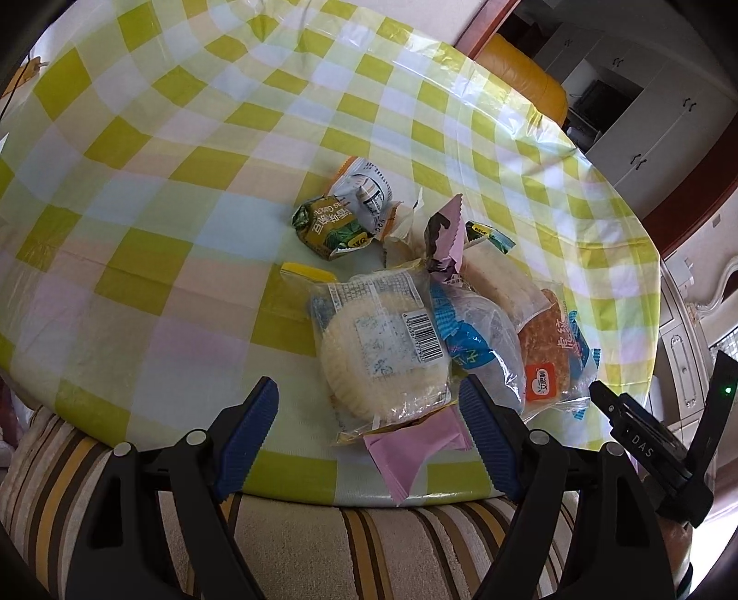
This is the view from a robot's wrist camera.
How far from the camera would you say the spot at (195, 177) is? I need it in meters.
~0.183 m
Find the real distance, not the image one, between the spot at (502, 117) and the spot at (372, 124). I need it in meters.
~0.306 m
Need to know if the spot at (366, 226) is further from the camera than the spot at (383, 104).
no
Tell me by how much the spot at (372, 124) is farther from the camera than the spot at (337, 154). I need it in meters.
~0.065 m
